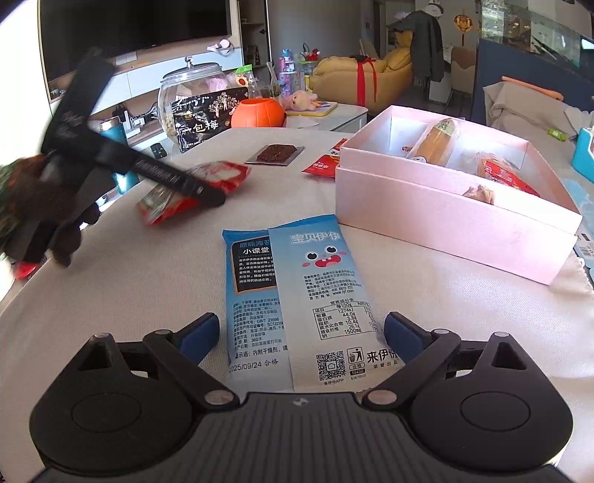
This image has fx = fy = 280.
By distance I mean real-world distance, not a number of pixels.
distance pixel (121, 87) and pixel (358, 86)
~62.5 inches

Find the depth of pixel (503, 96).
~40.3 inches

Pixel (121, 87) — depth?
~51.8 inches

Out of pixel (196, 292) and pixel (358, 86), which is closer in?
Pixel (196, 292)

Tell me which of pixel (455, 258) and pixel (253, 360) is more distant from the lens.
Pixel (455, 258)

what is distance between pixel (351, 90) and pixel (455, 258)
~69.6 inches

